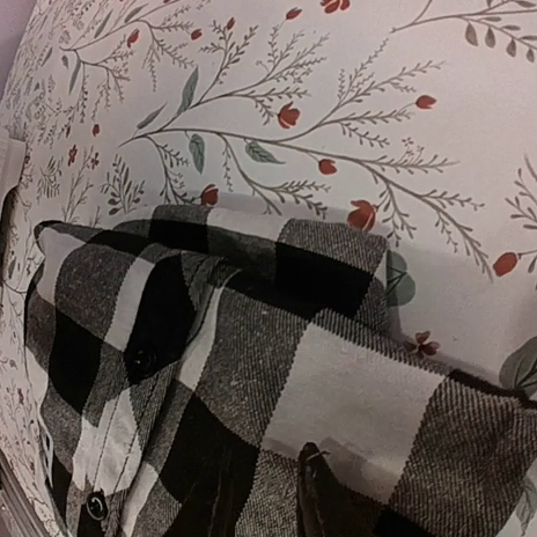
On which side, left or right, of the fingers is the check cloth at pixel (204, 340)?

left

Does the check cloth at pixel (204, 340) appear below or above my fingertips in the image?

above

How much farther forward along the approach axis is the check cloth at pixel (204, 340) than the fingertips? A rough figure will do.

48 millimetres

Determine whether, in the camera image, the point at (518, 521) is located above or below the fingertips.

below

